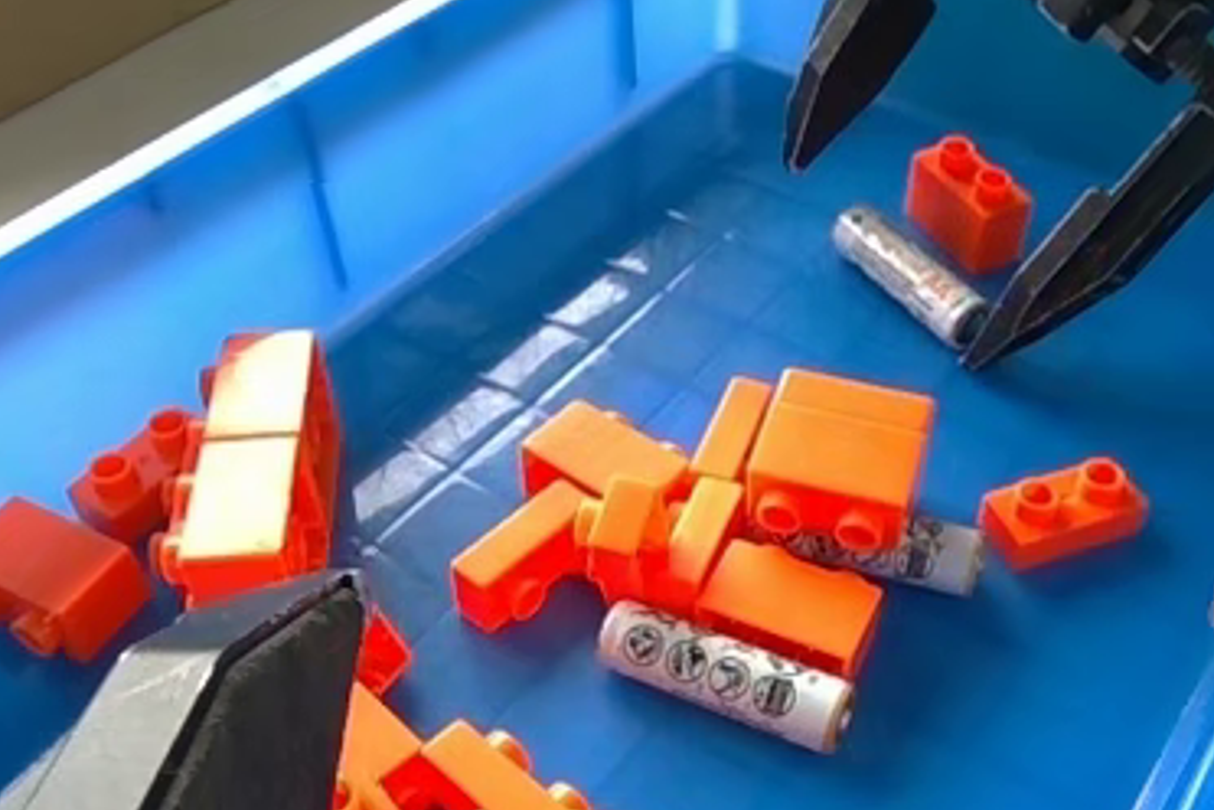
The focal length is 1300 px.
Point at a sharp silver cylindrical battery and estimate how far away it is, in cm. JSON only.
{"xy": [781, 697], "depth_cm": 21.4}
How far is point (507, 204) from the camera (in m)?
0.318
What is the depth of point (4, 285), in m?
0.221
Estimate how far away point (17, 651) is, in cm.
22.8
